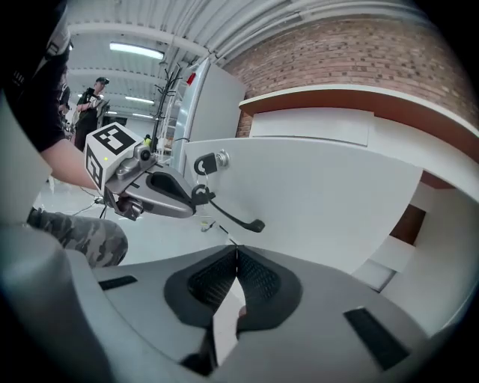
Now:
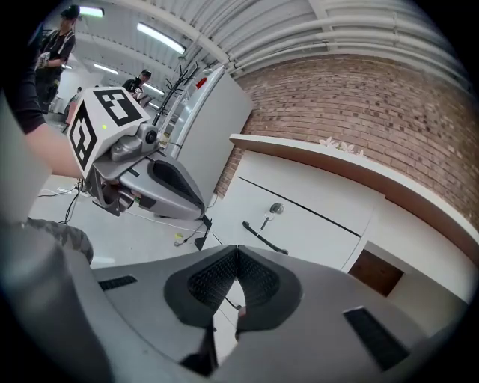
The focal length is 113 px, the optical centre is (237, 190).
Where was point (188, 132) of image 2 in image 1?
[192, 126]
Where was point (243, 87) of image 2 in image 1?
[232, 73]
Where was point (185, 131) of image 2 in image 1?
[189, 124]
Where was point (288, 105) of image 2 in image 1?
[279, 79]
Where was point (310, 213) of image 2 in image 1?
[321, 139]
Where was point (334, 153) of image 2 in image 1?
[321, 86]
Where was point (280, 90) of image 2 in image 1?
[267, 68]
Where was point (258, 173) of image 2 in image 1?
[270, 126]
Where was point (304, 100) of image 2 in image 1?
[293, 71]
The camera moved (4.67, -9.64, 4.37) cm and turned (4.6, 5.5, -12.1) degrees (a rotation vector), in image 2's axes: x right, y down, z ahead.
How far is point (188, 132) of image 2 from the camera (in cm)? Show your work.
Match in image 1: (192, 126)
Lens distortion: too large to triangulate
Estimated depth ≈ 83.8 cm
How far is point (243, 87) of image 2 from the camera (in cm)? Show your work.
Match in image 1: (232, 73)
Lens distortion: too large to triangulate
Estimated depth ≈ 151.7 cm
